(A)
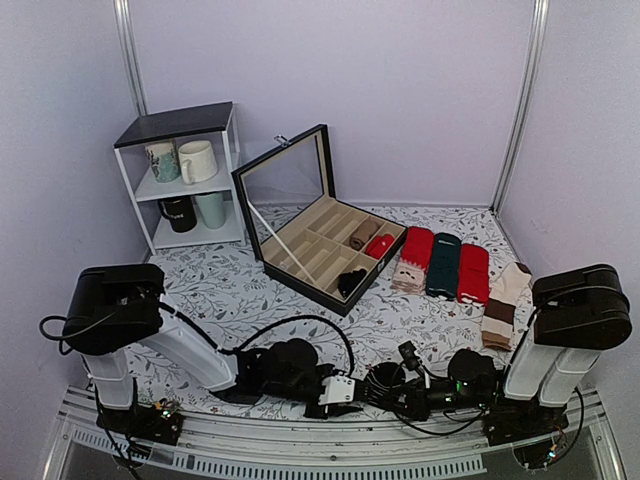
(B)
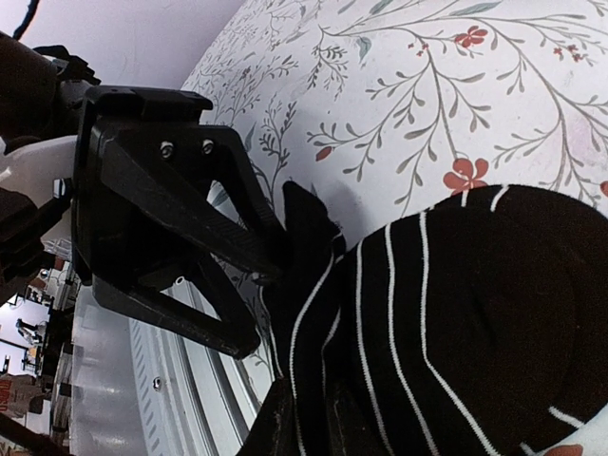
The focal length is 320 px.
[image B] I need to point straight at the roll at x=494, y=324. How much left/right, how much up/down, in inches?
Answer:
right 1.9; up 1.3
